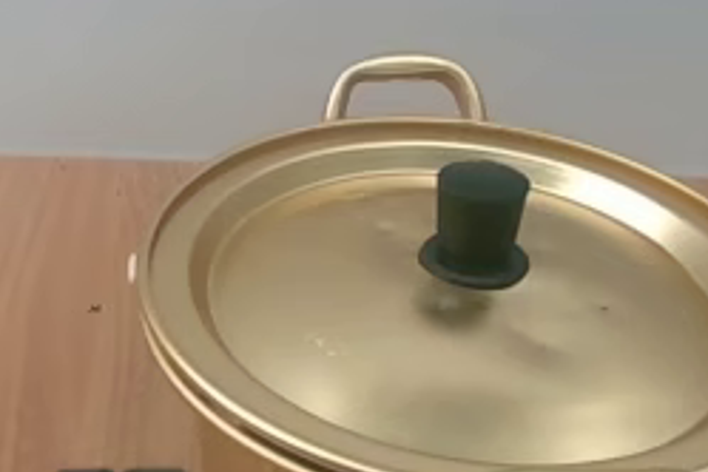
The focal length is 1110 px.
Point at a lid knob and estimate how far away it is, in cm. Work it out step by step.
Location: (476, 220)
Edge pixels: (472, 288), (477, 160)
Size in the image = √((477 − 472)² + (288 − 160)²) = 128 px
Real size ≈ 3.2 cm
Distance = focal length × real size ÷ size in the image = 1110 × 3.2 ÷ 128 = 27.8 cm
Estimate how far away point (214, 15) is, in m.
0.47
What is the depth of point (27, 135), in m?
0.50
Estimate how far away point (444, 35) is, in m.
0.47
